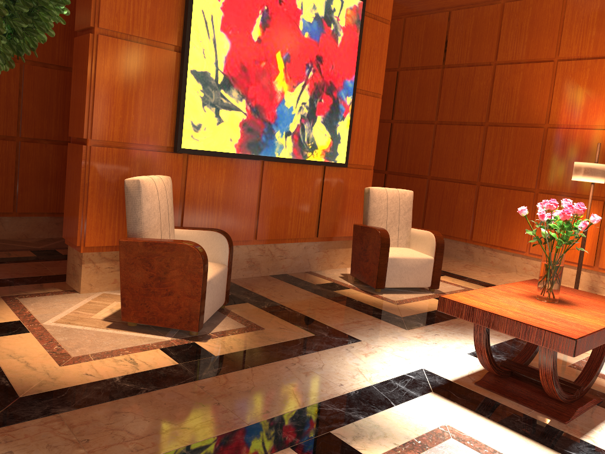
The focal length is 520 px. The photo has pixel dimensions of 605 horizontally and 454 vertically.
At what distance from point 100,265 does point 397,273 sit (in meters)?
2.64

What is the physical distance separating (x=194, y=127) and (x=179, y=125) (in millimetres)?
140

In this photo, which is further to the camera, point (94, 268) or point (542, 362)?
point (94, 268)

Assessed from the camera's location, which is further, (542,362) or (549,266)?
(549,266)

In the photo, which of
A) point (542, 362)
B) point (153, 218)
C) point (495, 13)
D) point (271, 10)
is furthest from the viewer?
point (495, 13)

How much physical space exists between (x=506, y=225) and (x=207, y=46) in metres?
4.52

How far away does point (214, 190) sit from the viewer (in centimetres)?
458

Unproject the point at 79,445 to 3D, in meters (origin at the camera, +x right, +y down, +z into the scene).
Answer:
(-0.88, 0.94, 2.06)

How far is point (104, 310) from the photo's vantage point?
365 cm

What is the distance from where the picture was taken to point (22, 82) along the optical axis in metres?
5.44

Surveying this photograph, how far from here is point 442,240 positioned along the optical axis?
5145 millimetres

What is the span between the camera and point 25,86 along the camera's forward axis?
545 cm

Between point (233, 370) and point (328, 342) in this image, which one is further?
point (328, 342)

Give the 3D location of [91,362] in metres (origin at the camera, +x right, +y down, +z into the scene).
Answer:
(-1.14, 0.84, 2.82)

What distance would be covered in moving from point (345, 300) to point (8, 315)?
257 cm

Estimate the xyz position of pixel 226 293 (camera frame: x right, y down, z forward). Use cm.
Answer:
(-57, 65, 392)

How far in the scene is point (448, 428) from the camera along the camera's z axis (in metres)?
2.50

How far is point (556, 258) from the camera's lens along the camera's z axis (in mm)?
2939

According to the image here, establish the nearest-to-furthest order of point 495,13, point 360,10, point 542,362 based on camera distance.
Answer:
point 542,362
point 360,10
point 495,13

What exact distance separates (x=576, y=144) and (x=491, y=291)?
3905 mm

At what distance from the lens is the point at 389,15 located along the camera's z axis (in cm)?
573

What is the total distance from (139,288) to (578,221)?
2618 millimetres

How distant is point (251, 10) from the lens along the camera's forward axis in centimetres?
449
